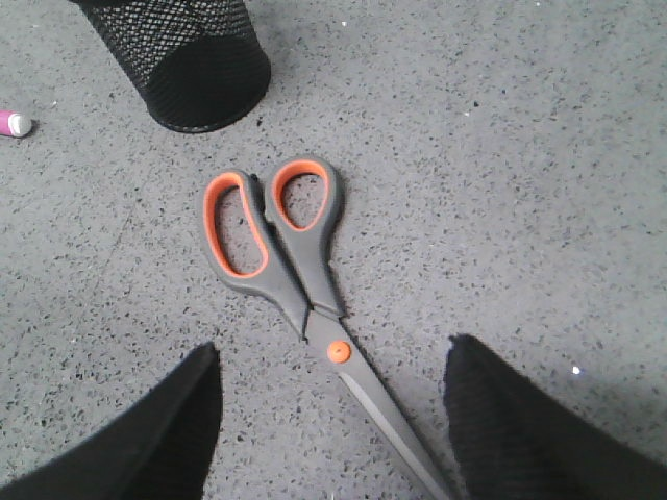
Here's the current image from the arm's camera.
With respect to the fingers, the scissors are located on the left.
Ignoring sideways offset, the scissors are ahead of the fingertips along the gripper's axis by 4.9 inches.
